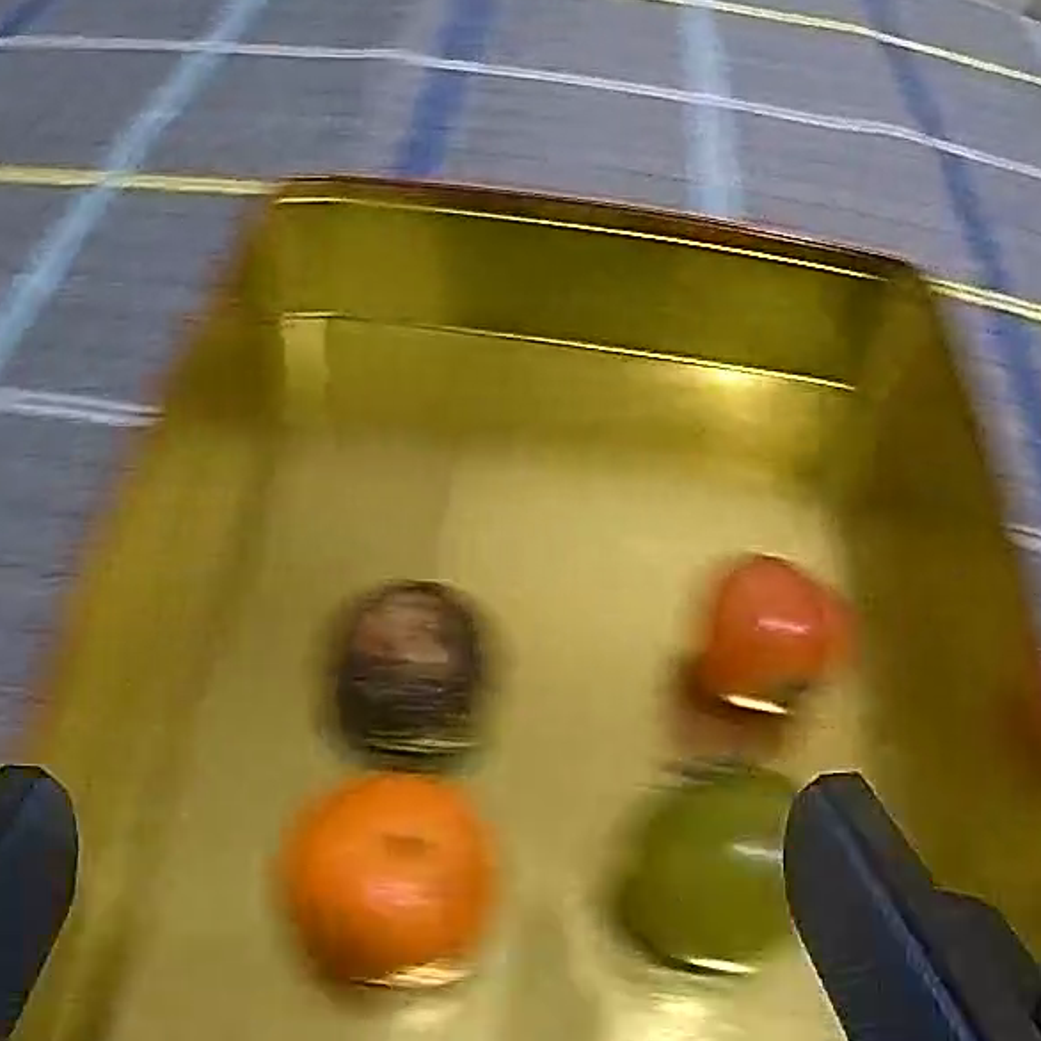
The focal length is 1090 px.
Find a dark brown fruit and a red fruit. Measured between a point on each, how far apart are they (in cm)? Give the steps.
Dark brown fruit: pixel (407, 670), depth ≈ 20.6 cm
Red fruit: pixel (768, 627), depth ≈ 20.9 cm
Offset across the image ≈ 7.2 cm
Depth offset = 20.9 - 20.6 = 0.3 cm
Distance = √(offset across the image² + depth offset²) = √(7.2² + 0.3²) = 7.2 cm
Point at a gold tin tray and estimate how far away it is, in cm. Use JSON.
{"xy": [244, 441], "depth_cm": 26.8}
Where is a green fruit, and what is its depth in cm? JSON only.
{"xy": [706, 874], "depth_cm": 17.2}
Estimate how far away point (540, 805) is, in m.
0.212
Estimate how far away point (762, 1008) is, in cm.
18.3
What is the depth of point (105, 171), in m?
0.360
